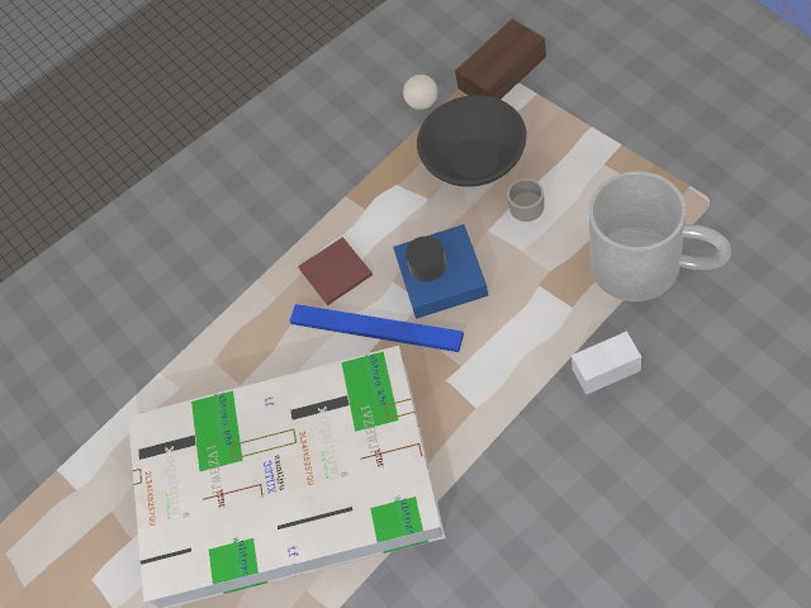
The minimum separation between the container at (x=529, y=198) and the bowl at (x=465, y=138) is 1cm.
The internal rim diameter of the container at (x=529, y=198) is 3cm.
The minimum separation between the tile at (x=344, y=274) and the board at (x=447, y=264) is 2cm.
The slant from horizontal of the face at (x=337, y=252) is 0 degrees.
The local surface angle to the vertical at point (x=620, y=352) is 90 degrees.
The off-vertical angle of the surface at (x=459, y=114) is 36 degrees.
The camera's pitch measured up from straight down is 31 degrees.
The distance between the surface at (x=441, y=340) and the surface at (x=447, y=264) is 6cm.
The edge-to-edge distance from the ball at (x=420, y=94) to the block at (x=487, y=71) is 2cm.
